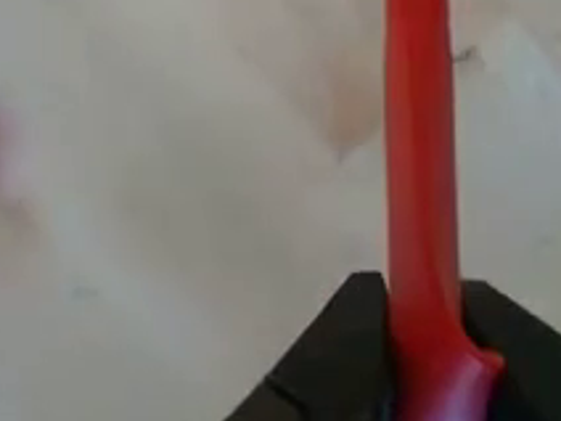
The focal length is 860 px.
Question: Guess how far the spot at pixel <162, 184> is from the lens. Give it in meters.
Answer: 0.166 meters

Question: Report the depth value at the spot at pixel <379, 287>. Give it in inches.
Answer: 4.1 inches

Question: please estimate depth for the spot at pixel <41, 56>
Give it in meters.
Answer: 0.164 meters

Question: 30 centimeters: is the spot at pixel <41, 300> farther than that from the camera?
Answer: no

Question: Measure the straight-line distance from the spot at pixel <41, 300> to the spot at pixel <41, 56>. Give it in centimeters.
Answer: 4.6 centimeters

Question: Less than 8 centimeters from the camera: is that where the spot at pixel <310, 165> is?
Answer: no

